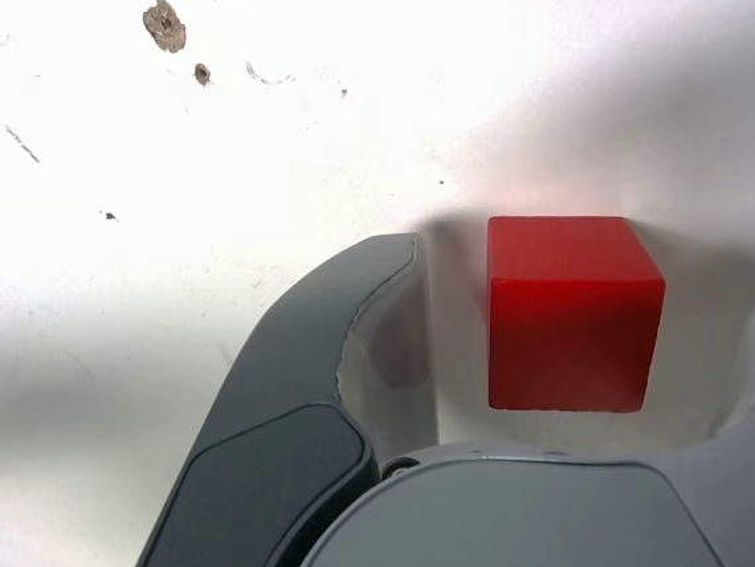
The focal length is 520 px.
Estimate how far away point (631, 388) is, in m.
0.127
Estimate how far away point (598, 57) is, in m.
0.130
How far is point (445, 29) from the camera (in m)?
0.131
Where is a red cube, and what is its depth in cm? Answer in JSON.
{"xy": [575, 285], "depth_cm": 11.6}
